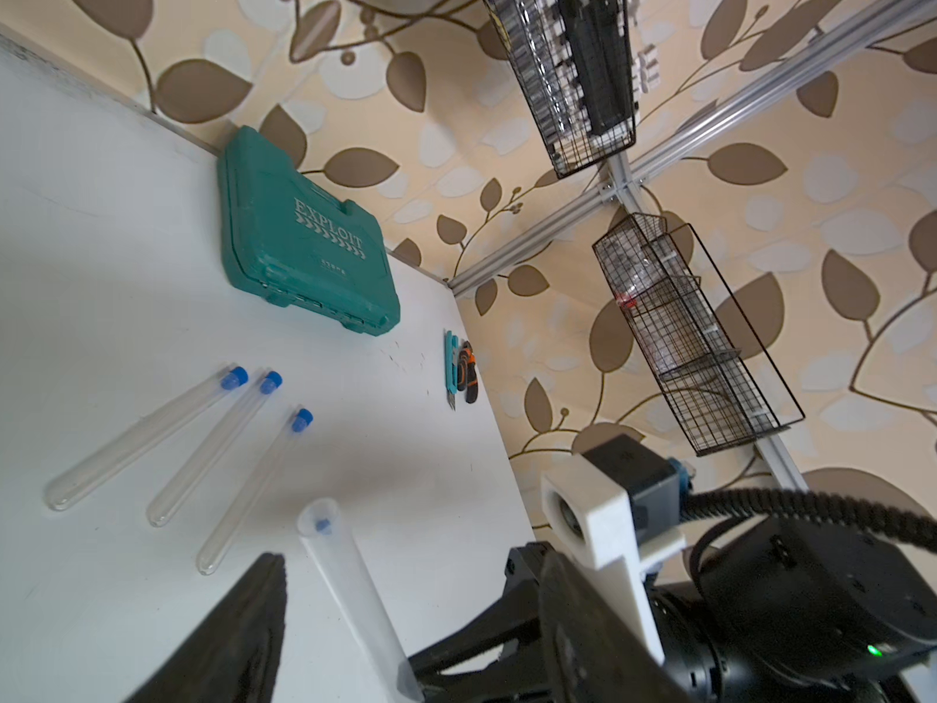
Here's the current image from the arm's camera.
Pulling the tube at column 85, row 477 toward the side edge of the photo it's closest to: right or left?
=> left
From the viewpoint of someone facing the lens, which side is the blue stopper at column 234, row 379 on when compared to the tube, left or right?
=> left
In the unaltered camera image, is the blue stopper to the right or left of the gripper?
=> left
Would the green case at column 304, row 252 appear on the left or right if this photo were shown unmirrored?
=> left
